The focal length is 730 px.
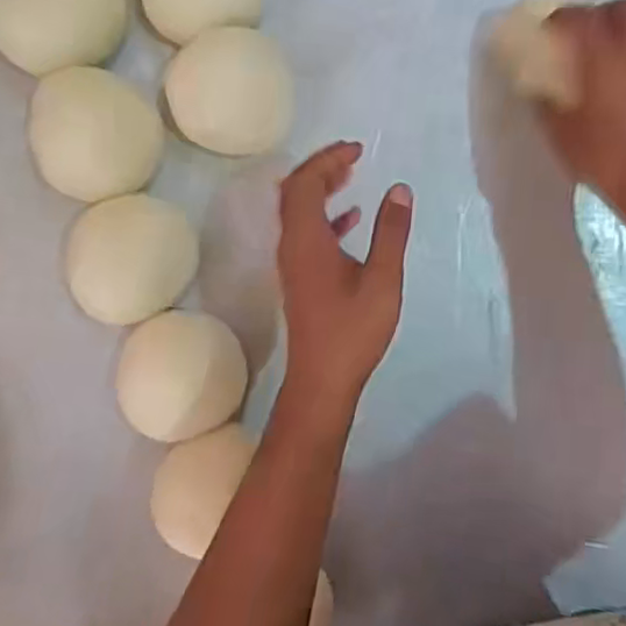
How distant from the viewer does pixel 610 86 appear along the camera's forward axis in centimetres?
43.3

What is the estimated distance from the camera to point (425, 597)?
594mm

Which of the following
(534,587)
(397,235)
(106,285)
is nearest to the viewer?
(397,235)

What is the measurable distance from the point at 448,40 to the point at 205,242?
245 millimetres

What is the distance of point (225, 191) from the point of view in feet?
1.827

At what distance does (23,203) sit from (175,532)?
0.276 metres

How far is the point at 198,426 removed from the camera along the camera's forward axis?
531 mm

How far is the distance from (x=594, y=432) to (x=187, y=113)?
0.391 meters

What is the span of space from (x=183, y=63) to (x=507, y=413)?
0.362 meters

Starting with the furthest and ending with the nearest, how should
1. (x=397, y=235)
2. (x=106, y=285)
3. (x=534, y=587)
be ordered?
(x=534, y=587) → (x=106, y=285) → (x=397, y=235)

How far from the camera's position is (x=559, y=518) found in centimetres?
58.2

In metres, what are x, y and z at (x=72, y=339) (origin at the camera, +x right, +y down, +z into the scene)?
(-0.199, 0.020, 0.624)

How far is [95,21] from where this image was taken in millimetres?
524

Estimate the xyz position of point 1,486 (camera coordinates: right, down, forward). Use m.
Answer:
(-0.236, 0.130, 0.590)

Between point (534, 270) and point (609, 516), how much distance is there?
0.196 meters

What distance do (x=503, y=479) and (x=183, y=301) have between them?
0.286m

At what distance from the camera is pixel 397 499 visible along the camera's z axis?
58.8cm

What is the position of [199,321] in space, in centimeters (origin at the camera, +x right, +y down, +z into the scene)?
(-8.0, 0.5, 52.8)

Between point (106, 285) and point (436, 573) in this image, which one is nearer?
point (106, 285)

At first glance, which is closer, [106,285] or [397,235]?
[397,235]

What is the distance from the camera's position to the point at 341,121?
21.83 inches

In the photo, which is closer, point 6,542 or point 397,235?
point 397,235

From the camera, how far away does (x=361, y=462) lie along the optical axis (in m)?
0.580
